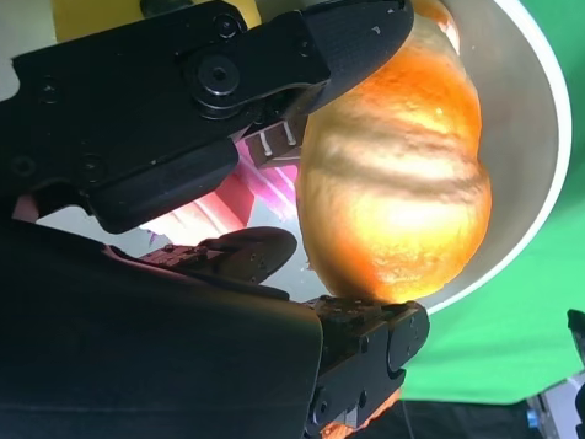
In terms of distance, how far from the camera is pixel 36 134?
6.9 cm

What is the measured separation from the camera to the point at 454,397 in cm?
61.2

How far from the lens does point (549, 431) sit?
104.9 centimetres

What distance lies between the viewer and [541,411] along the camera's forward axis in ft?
3.52

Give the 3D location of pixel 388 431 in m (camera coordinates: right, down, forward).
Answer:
(0.195, 0.425, 0.958)

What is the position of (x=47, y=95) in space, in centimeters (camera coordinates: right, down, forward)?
(-3.5, -1.8, 7.1)

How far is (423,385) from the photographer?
570mm

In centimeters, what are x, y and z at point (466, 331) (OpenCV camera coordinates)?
(16.8, 10.8, 45.1)

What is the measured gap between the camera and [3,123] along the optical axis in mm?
68

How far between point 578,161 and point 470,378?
36.2cm

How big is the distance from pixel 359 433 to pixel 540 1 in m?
0.91

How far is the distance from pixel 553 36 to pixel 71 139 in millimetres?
216

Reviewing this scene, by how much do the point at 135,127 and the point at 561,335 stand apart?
1.662 feet

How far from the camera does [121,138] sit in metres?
0.07

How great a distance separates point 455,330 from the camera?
44.8cm

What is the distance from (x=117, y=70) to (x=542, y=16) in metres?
0.20

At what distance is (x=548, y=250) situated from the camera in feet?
1.14
